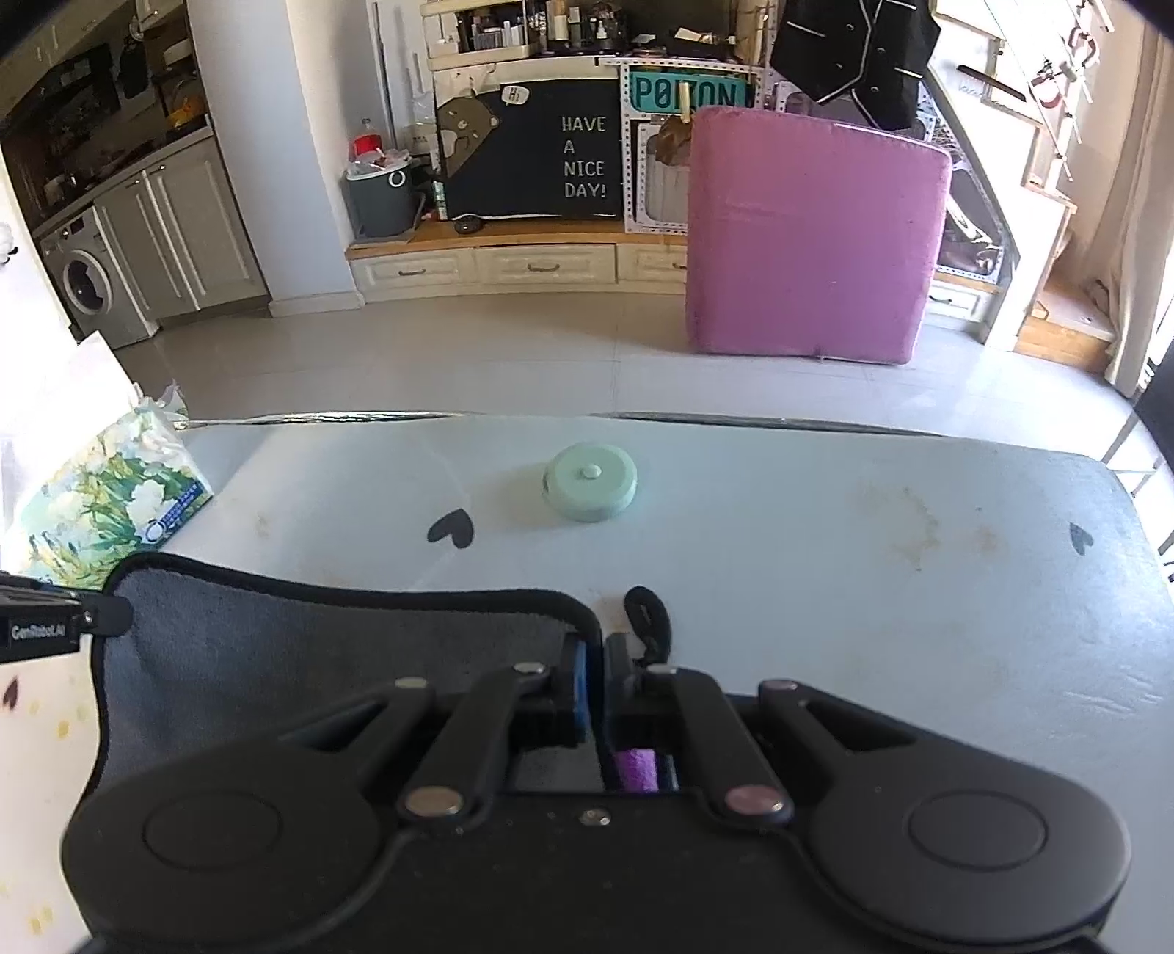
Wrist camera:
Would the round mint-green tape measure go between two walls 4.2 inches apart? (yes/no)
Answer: yes
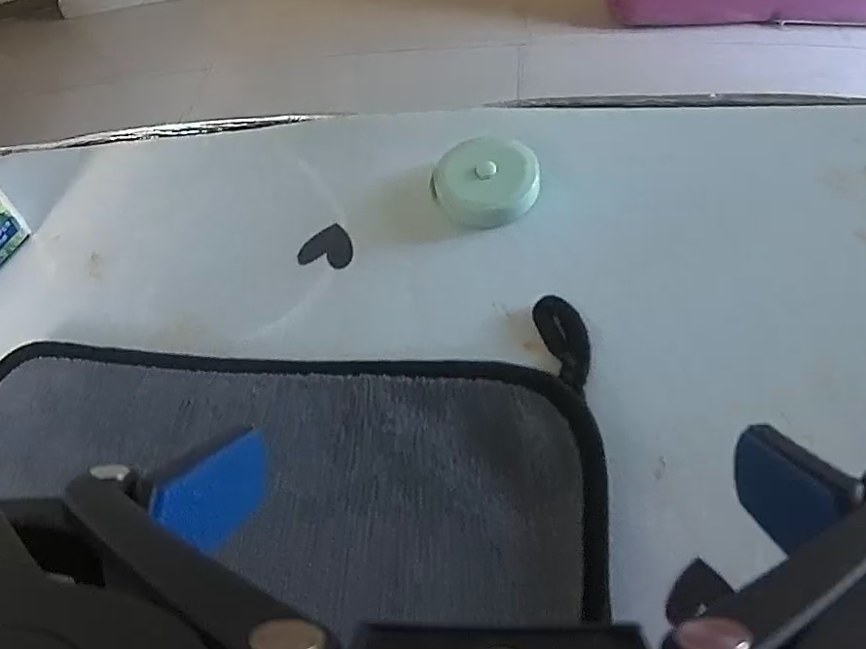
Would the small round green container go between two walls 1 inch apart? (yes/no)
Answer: no
